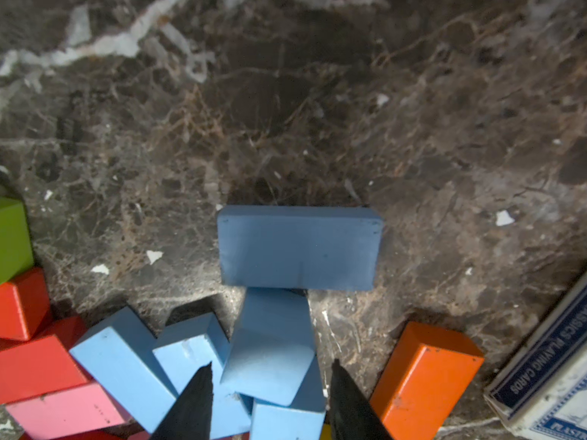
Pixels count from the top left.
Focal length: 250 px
How far does the spot at pixel (111, 144) sit from the spot at pixel (238, 108) (centimetres)?
Answer: 5.3 centimeters.
How far does the spot at pixel (187, 351) sit from the spot at pixel (562, 151) (centimetres)?
Answer: 16.7 centimeters.
How far does the spot at pixel (16, 87) sit from the spot at pixel (317, 318) (centimetres)?
Answer: 15.3 centimeters.
At what distance from the camera does the spot at pixel (317, 318) appear (centimetres)?
Answer: 12.4 centimeters.
Find the depth of the spot at pixel (238, 108). Give it in centimetres.
Answer: 9.5 centimeters.
